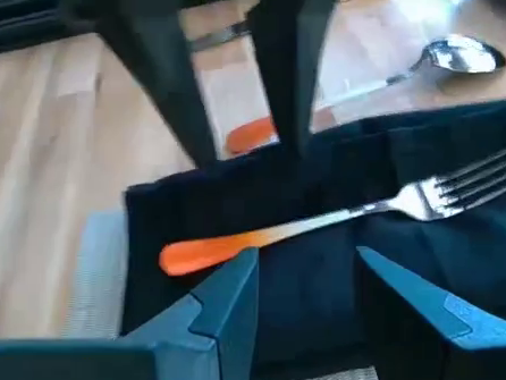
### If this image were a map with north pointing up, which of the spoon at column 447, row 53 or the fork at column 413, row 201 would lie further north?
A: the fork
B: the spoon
B

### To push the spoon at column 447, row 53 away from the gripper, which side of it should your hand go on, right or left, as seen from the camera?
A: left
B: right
A

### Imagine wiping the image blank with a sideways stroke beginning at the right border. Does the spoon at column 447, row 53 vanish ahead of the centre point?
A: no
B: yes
B

